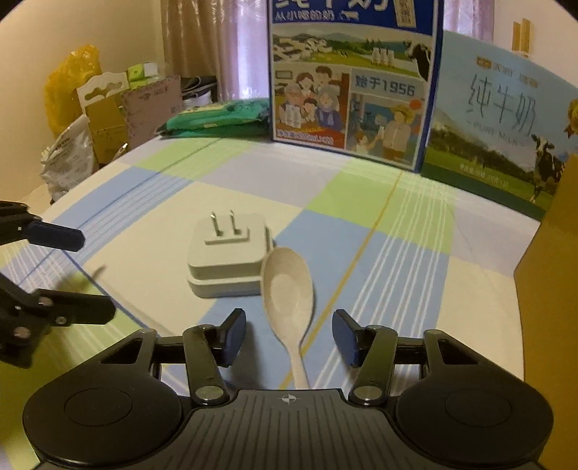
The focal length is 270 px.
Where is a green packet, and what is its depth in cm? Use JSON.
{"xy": [241, 111], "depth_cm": 38.2}
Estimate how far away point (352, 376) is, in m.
0.142
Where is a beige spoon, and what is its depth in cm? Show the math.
Pixel: (285, 278)
Edges: (267, 318), (311, 318)
Apparent size = 311 − 267 = 44 px
Actual size ≈ 2.7 cm
Distance from the camera = focal length × actual size / apparent size = 270 × 2.7 / 44 = 16.6 cm
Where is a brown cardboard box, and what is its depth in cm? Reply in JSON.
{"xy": [107, 124], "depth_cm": 83.1}
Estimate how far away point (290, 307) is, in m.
0.169
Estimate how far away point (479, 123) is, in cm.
23.6
